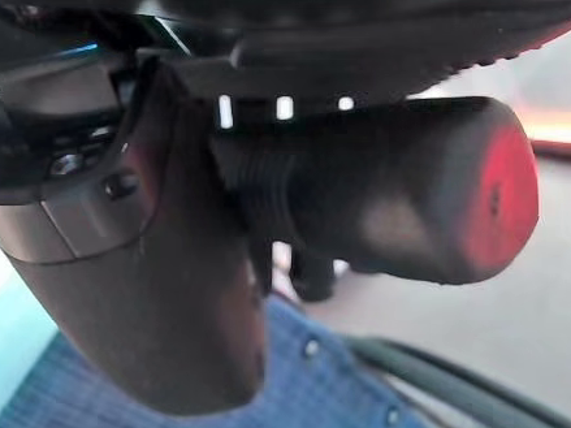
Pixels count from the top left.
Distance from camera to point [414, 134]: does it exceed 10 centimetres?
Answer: No.
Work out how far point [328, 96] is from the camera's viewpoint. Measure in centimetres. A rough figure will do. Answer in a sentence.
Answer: Point [328, 96] appears at a camera distance of 7 centimetres.
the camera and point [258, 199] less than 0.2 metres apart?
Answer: Yes.
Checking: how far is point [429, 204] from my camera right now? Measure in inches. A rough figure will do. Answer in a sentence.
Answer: The z-distance from the camera to point [429, 204] is 3 inches.
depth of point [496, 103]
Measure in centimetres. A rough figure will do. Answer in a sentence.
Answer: From where the picture was taken, point [496, 103] is about 7 centimetres away.
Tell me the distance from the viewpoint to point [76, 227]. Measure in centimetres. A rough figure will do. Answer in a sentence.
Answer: The camera is separated from point [76, 227] by 6 centimetres.
